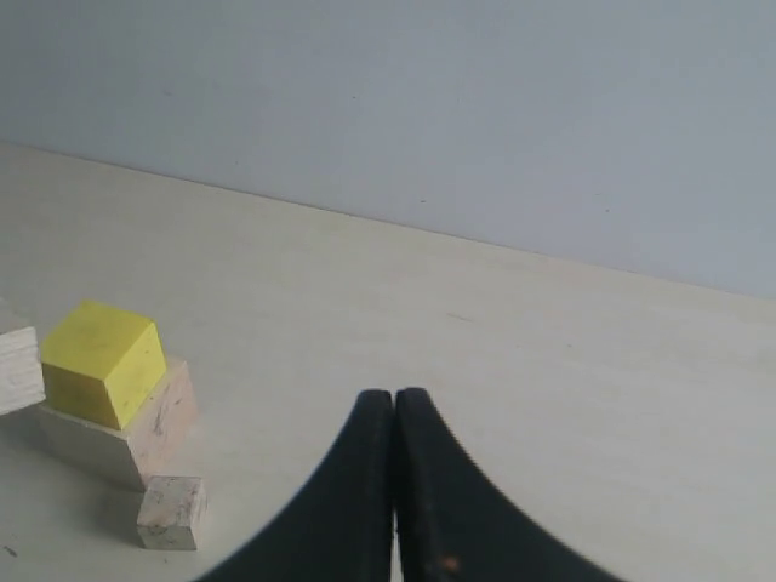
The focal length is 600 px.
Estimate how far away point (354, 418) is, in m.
0.101
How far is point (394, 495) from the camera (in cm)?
10.1
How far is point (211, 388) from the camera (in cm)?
56.6
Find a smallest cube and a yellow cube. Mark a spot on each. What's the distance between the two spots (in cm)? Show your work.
Smallest cube: pixel (173, 506), depth: about 44.2 cm
Yellow cube: pixel (103, 363), depth: about 41.1 cm
Gap in the image plane: about 11.6 cm
Depth gap = 44.2 - 41.1 = 3.1 cm
Distance = sqrt(gap in the image plane^2 + depth gap^2) = sqrt(11.6^2 + 3.1^2) = 12.0 cm
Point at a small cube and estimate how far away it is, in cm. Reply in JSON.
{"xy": [130, 455], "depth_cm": 45.1}
